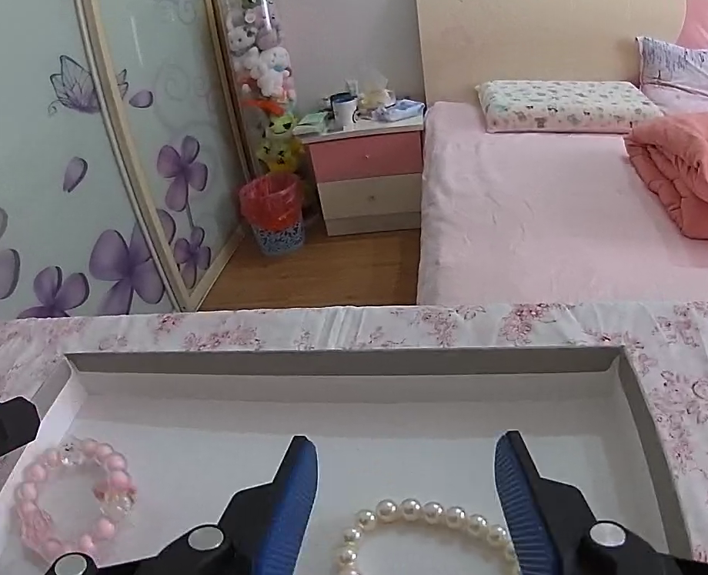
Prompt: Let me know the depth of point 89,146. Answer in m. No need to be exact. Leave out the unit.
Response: 1.21

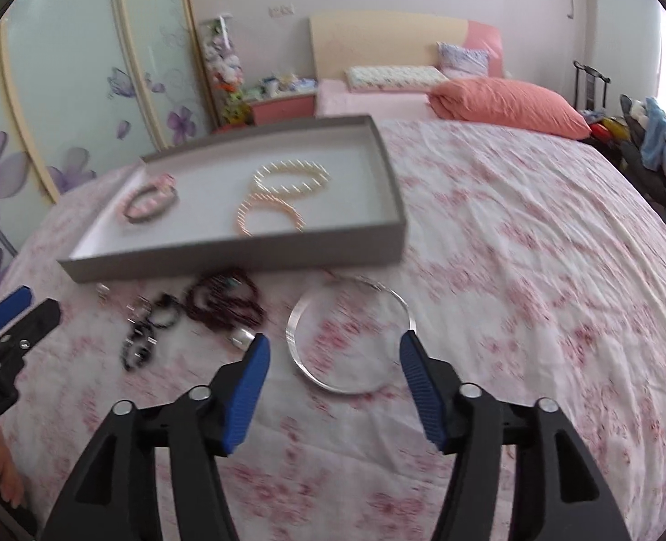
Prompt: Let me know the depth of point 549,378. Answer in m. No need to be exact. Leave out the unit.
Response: 0.11

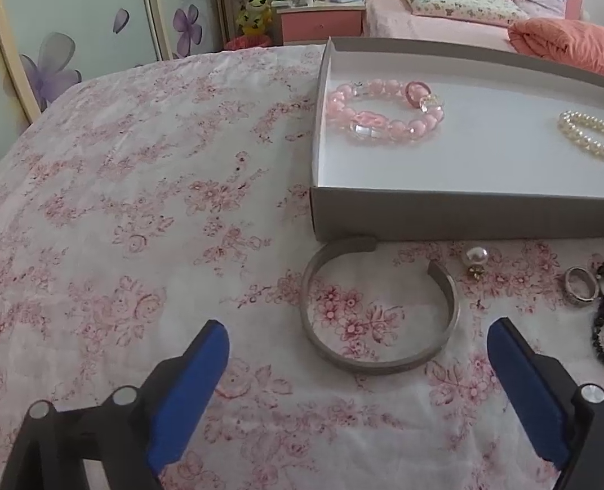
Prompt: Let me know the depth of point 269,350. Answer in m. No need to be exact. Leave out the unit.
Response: 0.14

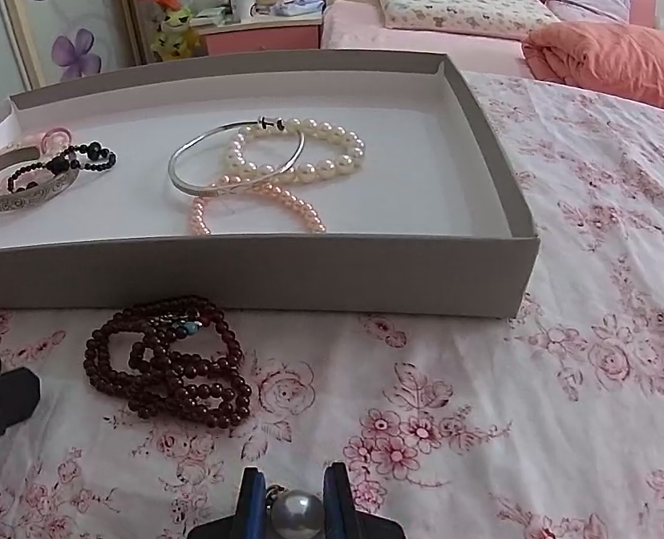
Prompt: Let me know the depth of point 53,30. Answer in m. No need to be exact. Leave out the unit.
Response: 1.38

